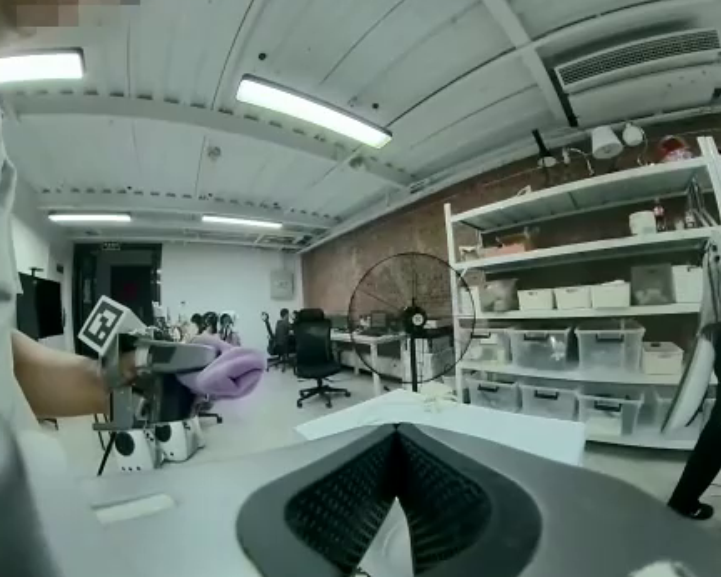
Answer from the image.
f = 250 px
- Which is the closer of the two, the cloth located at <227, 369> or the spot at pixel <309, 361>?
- the cloth located at <227, 369>
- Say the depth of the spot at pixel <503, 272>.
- around 2.21 m
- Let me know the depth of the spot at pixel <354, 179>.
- around 3.37 m
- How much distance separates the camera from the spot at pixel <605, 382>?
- around 1.10 m
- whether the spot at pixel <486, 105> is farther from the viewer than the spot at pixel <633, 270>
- yes
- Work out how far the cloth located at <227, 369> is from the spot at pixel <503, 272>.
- around 2.50 m
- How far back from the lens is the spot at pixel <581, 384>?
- around 1.24 m
